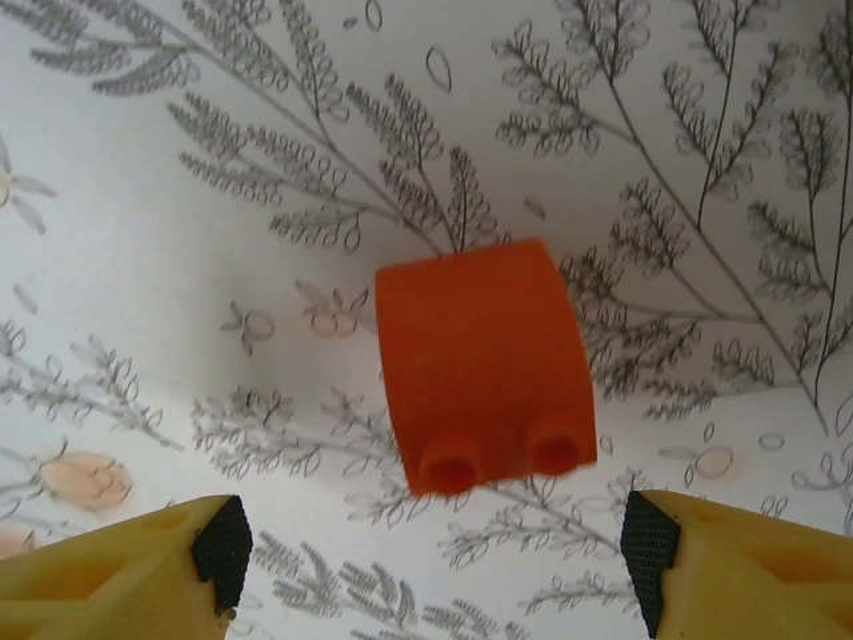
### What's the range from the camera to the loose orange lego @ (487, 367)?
The depth is 8.1 cm.

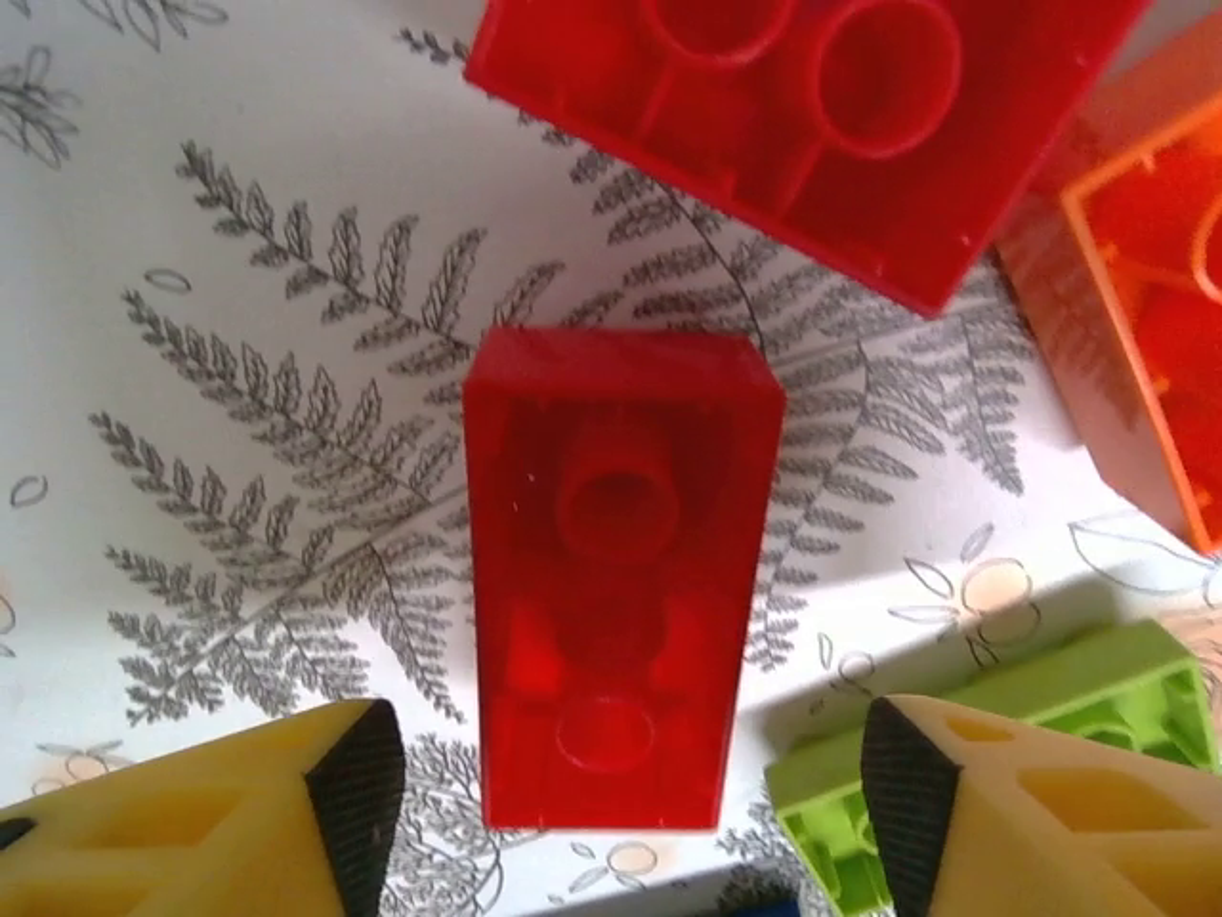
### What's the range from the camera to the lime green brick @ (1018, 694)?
The depth is 11.0 cm.

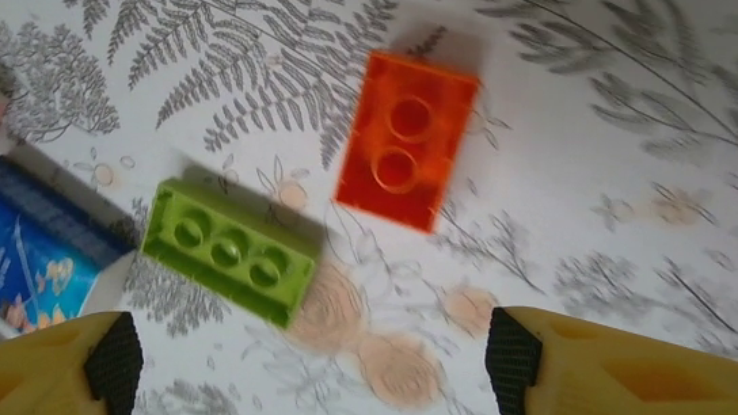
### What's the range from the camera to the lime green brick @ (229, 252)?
The depth is 19.6 cm.

